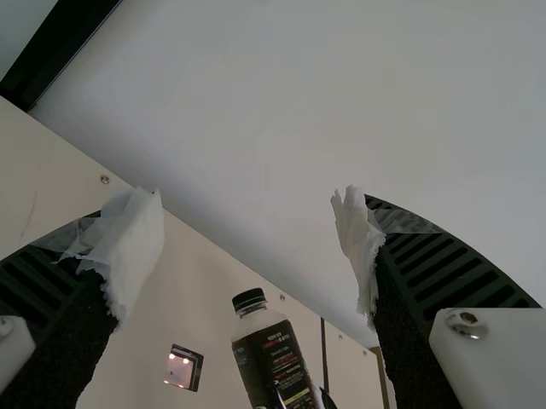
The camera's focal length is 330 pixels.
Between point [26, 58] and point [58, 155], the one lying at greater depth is point [58, 155].
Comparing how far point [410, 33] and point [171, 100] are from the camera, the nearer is point [410, 33].
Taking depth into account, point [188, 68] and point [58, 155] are 222 mm apart.
